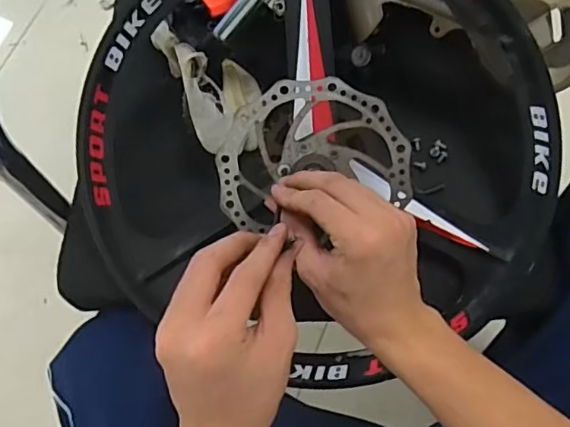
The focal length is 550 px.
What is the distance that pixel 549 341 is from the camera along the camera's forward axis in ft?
1.669

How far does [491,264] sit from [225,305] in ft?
0.952

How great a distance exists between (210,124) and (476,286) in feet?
0.929

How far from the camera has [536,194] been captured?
0.468 meters

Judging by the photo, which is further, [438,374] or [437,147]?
[437,147]

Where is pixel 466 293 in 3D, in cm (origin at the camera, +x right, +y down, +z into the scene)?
(16.6, 7.3, 49.5)

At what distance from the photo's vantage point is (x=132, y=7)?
1.481ft

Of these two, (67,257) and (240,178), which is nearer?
(240,178)

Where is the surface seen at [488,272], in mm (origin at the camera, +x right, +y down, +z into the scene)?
(185, 54, 492)

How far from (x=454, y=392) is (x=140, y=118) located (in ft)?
1.200

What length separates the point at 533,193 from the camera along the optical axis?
470mm

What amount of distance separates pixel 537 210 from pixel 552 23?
170mm

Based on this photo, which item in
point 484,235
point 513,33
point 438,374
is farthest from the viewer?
point 484,235

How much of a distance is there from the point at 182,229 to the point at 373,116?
0.234 metres

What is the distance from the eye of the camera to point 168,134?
1.811 ft

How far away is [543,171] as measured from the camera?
459mm

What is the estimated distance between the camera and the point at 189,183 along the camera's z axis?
565 millimetres

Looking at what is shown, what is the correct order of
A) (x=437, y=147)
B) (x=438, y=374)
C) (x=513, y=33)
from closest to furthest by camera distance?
1. (x=438, y=374)
2. (x=513, y=33)
3. (x=437, y=147)

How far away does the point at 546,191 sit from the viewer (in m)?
0.460

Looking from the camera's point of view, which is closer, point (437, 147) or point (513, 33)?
point (513, 33)

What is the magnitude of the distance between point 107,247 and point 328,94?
24.6 cm

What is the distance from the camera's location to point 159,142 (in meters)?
0.547

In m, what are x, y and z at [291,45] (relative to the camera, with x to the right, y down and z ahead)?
(0.006, -0.144, 0.460)
